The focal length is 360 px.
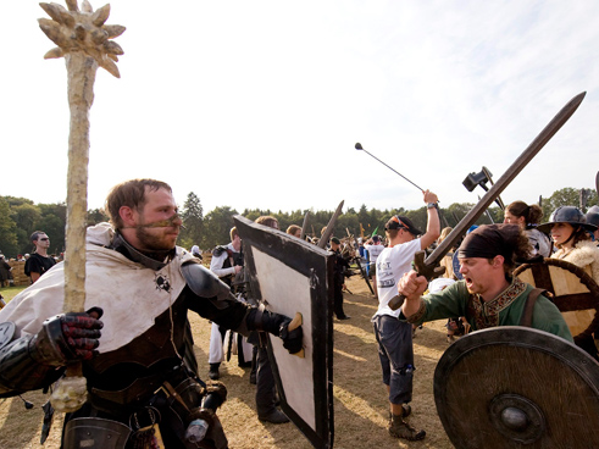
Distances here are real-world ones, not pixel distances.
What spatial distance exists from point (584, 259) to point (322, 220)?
74778mm

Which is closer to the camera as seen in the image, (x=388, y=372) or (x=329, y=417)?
(x=329, y=417)

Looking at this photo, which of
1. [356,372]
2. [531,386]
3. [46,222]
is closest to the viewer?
[531,386]

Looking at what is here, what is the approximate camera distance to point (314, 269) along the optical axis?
174cm

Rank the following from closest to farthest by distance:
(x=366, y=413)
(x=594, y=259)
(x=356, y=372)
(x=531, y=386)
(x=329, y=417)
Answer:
(x=531, y=386) → (x=329, y=417) → (x=594, y=259) → (x=366, y=413) → (x=356, y=372)

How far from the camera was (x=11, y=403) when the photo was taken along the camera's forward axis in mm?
5367

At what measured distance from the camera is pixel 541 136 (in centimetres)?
177

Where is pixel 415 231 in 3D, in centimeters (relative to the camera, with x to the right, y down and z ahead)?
(121, 7, 373)

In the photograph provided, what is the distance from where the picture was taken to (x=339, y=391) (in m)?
4.86

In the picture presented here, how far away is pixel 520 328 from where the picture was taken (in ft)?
5.00

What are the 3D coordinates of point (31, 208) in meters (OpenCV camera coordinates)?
(-52.25, -3.17, 73.34)

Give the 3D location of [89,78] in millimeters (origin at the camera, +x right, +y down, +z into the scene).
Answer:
(-769, -535, 1372)

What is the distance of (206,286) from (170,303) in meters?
0.22

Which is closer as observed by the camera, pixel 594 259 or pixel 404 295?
pixel 404 295

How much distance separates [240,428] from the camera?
13.3ft

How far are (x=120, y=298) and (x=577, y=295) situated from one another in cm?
299

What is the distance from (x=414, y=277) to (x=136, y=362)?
1546 millimetres

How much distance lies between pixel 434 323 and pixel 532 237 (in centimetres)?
426

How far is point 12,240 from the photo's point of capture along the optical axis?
54.7 meters

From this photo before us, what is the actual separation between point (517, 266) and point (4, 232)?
222 ft

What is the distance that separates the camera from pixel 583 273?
96.2 inches

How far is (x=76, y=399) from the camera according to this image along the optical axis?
4.27 feet

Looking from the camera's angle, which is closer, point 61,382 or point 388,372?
point 61,382
